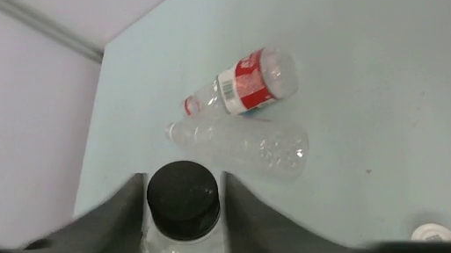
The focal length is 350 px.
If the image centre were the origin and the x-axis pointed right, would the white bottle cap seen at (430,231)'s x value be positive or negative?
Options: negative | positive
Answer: positive
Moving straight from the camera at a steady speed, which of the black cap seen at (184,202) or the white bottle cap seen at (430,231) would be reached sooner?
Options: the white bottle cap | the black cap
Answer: the black cap
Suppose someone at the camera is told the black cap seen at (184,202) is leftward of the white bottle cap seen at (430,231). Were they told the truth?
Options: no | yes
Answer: yes
